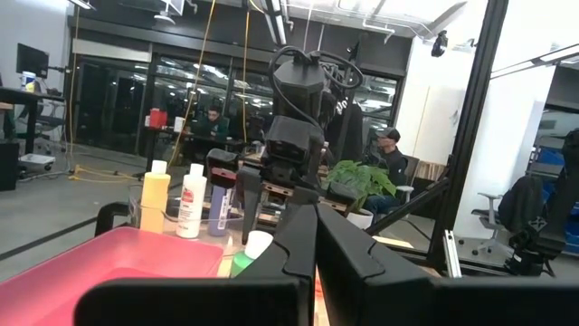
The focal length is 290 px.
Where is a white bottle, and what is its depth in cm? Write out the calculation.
Location: (194, 180)
Edges: (181, 199), (202, 202)
Apparent span = √((202 − 181)² + (202 − 199)²) = 21 px
Actual span ≈ 4.7 cm
Distance from the camera = focal length × actual span / apparent span = 290 × 4.7 / 21 = 64.9 cm
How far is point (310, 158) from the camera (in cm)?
34.6
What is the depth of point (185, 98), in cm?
439.5
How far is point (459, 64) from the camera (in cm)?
386.7
